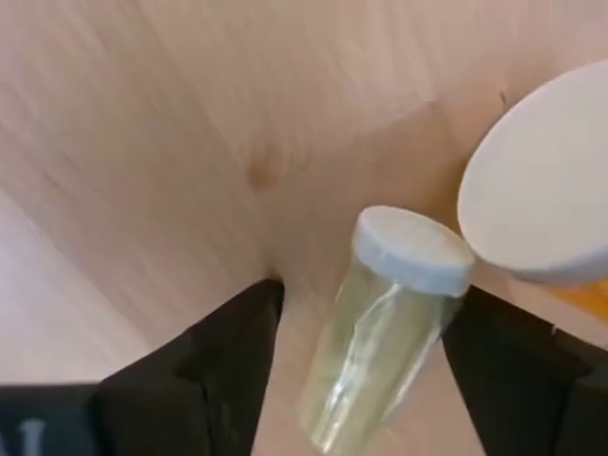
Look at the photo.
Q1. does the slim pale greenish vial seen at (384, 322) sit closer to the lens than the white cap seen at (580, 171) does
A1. No

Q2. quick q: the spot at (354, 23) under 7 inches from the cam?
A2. Yes

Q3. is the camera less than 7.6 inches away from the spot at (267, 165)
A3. Yes

